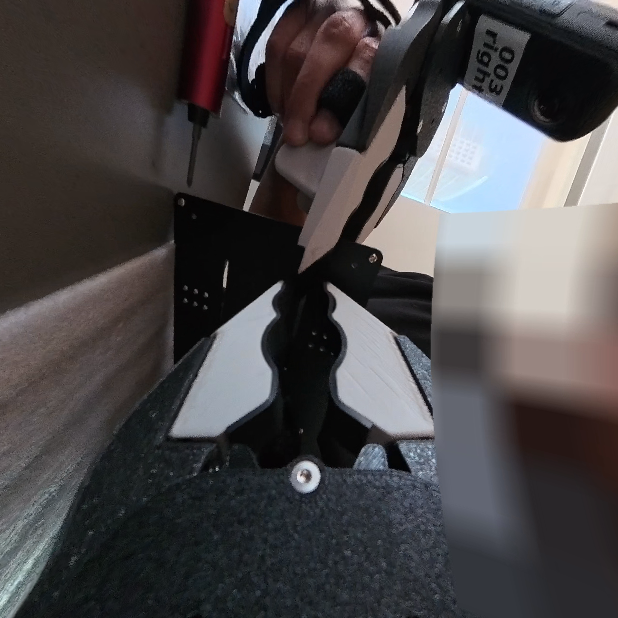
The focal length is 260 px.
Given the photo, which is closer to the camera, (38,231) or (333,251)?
(38,231)

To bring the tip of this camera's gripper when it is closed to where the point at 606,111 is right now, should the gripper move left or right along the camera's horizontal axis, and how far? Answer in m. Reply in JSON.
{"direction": "right", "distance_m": 0.140}

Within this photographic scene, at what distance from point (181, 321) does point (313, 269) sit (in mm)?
112

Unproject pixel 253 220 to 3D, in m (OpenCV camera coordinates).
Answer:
(-0.032, -0.052, 0.152)

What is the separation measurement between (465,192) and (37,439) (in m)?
2.568

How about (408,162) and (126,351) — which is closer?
(126,351)

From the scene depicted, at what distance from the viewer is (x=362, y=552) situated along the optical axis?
0.042 m

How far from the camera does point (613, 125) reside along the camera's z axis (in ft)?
5.940

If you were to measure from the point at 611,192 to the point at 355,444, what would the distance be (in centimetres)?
277.2

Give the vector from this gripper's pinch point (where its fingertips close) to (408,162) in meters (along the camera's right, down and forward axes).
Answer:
(0.069, -0.086, 0.025)

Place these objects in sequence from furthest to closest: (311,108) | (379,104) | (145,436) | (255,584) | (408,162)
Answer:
(408,162) → (311,108) → (379,104) → (145,436) → (255,584)

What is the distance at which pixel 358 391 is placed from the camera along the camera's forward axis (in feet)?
0.242

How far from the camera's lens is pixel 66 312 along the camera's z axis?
0.330ft

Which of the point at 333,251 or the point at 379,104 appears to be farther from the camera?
the point at 333,251

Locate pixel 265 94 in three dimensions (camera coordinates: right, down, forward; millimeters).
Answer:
(-32, -156, 189)

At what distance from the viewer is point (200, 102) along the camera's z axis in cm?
12.9

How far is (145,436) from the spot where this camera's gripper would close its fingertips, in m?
0.108

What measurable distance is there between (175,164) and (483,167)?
2584 mm

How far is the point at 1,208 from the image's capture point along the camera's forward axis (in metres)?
0.071

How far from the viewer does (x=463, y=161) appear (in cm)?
202.6

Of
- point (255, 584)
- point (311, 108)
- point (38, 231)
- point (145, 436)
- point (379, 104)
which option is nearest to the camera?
point (255, 584)

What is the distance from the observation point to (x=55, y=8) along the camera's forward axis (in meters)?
0.069

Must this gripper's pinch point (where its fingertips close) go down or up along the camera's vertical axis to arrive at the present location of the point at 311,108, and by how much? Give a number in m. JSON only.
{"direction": "up", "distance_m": 0.091}

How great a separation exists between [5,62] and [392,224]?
2.127 m

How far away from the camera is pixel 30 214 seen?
7.9cm

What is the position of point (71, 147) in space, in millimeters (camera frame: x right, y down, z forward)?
(-78, -53, 85)

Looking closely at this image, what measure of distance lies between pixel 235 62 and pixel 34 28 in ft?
0.504
